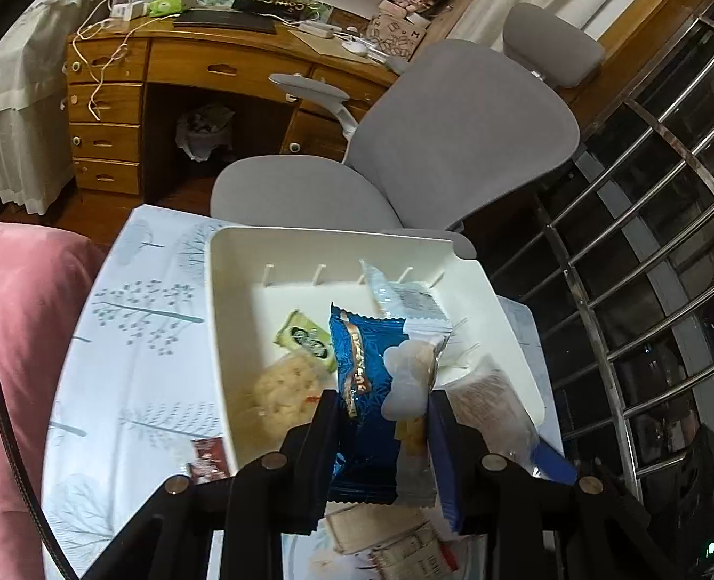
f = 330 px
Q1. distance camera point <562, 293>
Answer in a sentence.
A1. That's 0.627 meters.

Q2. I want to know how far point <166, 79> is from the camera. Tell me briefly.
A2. Approximately 0.691 meters.

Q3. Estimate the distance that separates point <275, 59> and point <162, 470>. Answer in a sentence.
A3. It comes to 0.918 meters.

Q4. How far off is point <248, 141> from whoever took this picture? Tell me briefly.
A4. Depth: 1.312 meters.

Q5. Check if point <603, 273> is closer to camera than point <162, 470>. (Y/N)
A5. N

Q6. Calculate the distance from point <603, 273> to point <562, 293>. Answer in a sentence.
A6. My estimate is 0.112 meters.

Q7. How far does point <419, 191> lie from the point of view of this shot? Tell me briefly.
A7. Approximately 0.710 meters.

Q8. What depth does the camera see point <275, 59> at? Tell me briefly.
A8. 0.708 meters, roughly.

